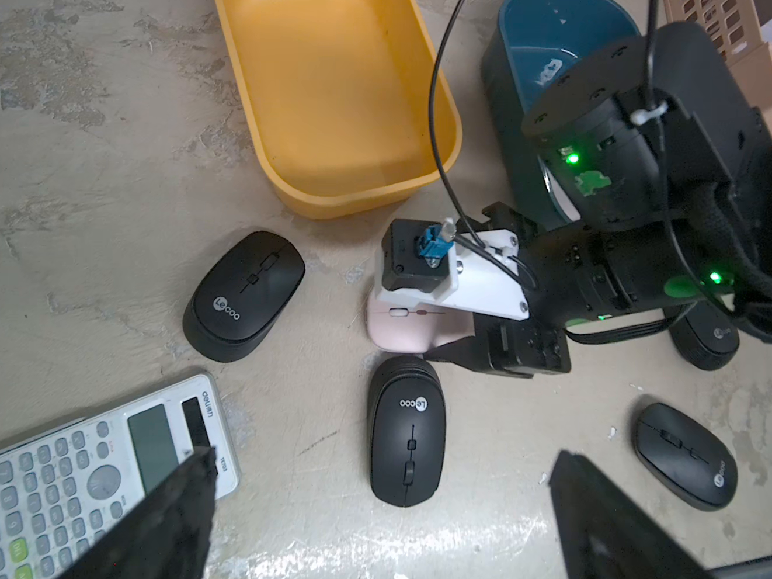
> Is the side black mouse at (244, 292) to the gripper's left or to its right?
The side black mouse at (244, 292)? left.
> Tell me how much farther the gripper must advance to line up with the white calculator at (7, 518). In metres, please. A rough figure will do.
Roughly 0.08 m ahead of the tips.
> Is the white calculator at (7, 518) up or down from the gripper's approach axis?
Move the gripper down.
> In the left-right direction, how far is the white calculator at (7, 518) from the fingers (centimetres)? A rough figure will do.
23 cm to the left, more or less.
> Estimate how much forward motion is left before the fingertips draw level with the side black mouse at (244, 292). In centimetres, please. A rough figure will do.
18 cm or so.
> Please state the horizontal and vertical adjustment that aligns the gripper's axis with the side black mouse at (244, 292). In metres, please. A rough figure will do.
Move 0.11 m to the left and 0.06 m down.
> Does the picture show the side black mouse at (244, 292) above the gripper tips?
Yes.
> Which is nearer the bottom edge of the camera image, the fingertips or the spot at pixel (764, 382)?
The fingertips are nearer the bottom of the camera image than the spot at pixel (764, 382).
